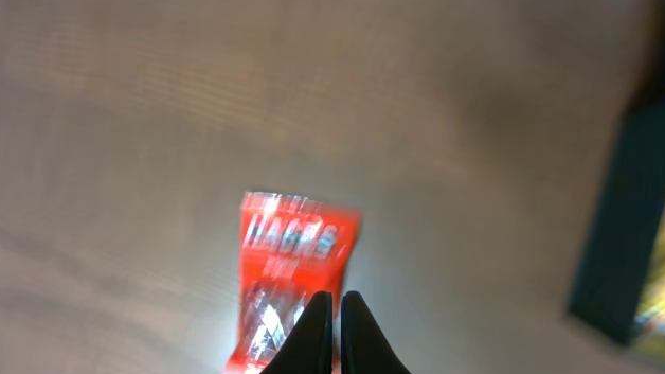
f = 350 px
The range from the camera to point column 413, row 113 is 32.3 centimeters.
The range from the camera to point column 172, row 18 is 37.0 centimeters.
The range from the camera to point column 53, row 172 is 38.6 centimeters.
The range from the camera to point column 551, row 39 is 30.6 centimeters.
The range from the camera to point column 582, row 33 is 30.2 centimeters.
